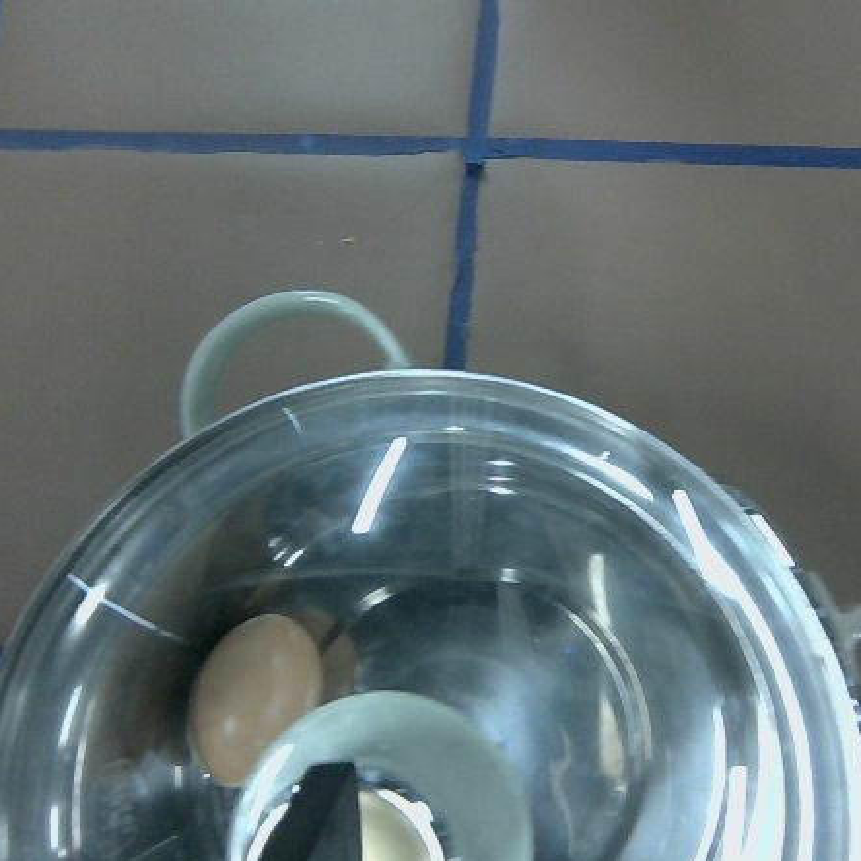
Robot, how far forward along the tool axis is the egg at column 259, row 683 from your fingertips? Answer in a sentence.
The gripper's remaining advance to be level with the egg at column 259, row 683 is 14.0 centimetres.
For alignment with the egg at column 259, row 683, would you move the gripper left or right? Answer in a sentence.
Horizontally, the egg at column 259, row 683 is offset from the gripper to the left.
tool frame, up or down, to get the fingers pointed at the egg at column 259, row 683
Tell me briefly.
It's down.
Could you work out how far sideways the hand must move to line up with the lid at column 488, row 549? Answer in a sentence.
Lining my fingers up with the lid at column 488, row 549 takes a sideways move of 3.8 centimetres to the left.
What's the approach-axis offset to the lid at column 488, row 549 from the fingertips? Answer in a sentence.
The forward offset of the lid at column 488, row 549 from the gripper's fingertips along the gripper's pointing direction is 17.0 centimetres.
